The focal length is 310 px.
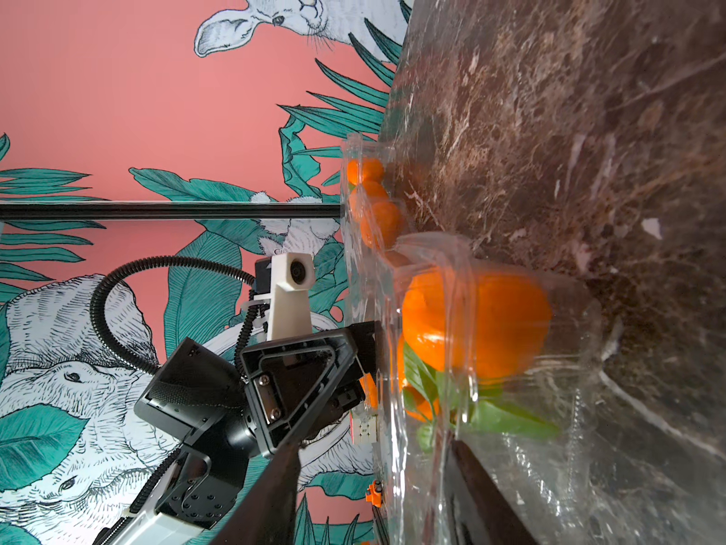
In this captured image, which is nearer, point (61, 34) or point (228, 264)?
point (61, 34)

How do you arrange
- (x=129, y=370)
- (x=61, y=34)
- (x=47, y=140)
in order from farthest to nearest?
(x=129, y=370) > (x=47, y=140) > (x=61, y=34)

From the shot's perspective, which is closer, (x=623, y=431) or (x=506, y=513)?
(x=506, y=513)

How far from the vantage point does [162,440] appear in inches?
29.74

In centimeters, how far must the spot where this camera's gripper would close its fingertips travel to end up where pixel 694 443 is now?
10.6

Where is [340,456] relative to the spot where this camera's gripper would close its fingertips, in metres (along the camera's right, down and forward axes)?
(-0.062, 0.401, 0.706)

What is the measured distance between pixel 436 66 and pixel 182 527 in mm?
447

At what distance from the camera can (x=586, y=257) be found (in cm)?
13.5

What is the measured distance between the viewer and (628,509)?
0.385 feet

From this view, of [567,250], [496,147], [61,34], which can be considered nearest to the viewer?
[567,250]

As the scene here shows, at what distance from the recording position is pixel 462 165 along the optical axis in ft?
0.82

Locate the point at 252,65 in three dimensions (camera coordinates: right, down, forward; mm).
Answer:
(-168, -293, 473)

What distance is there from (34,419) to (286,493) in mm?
1041

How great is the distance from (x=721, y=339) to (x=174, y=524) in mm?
364

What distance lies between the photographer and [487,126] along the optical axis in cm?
21.2

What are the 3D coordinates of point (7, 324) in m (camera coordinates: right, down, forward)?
(-0.880, 0.120, 0.770)

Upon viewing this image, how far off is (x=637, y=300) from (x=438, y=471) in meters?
0.10

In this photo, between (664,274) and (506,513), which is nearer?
(506,513)

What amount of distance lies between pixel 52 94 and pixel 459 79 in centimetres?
65.6

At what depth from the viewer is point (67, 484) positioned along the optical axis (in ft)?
2.34

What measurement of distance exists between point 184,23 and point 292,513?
21.21 inches

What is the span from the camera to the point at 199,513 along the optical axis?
257 millimetres

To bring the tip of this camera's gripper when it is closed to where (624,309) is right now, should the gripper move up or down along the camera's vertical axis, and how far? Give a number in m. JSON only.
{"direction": "up", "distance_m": 0.039}

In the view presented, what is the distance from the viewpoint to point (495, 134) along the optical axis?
203mm

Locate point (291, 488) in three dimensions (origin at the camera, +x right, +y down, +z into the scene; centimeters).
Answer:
(-1.9, 5.4, 8.0)

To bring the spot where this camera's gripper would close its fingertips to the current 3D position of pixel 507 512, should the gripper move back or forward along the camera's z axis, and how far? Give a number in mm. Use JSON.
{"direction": "back", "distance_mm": 30}

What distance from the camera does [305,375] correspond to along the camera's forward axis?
0.19 m
